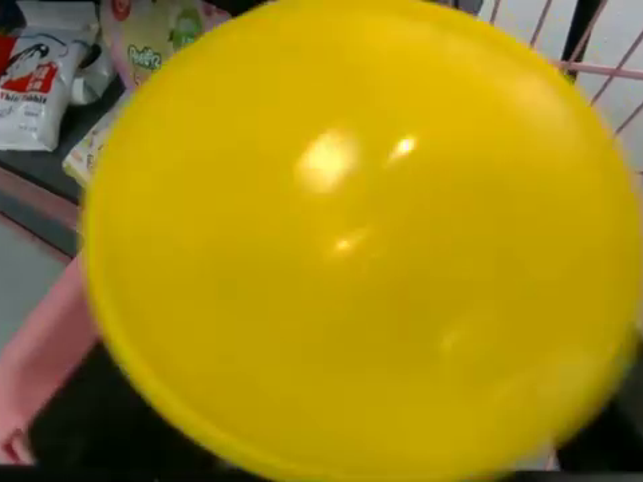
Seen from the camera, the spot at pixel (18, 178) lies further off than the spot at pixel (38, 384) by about 394 mm.
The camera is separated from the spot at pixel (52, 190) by 523 mm.
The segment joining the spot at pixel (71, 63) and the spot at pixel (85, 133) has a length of 88 mm.
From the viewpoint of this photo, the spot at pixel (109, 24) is 362 mm away.
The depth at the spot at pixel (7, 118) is 563 mm.
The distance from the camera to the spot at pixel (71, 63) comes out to 552 mm.
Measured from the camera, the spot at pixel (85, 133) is 557 mm away.
